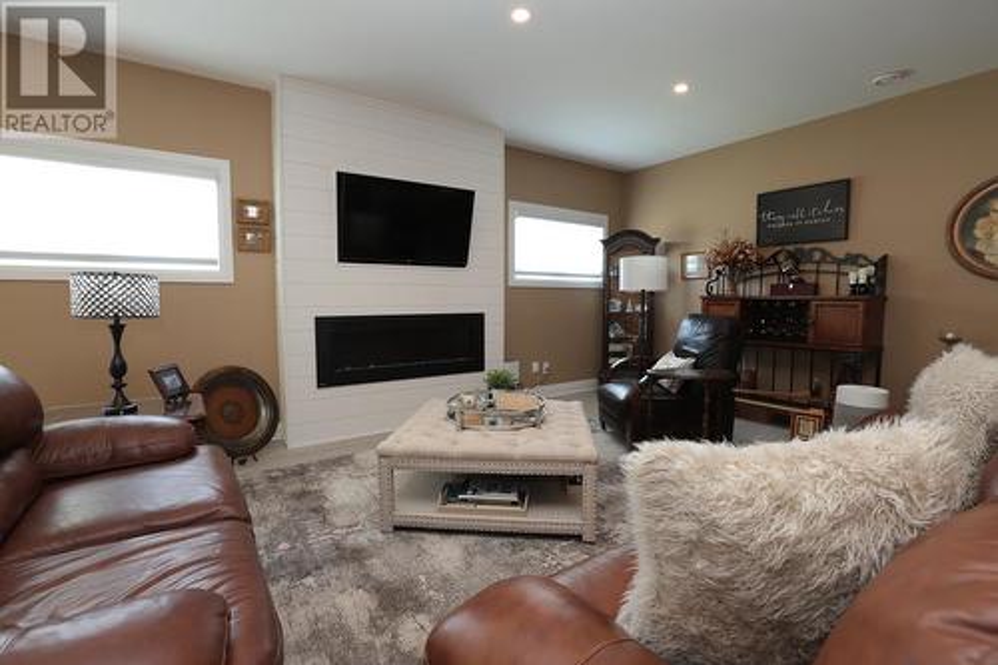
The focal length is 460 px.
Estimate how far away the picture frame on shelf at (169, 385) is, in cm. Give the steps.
Edges: (161, 365), (180, 401)
Actual size ≈ 23.3 cm
Size in pixels = √((180 - 161)² + (401 - 365)²) = 41 px
Depth = focal length · actual size / size in pixels = 460 · 23.3 / 41 = 261.4 cm
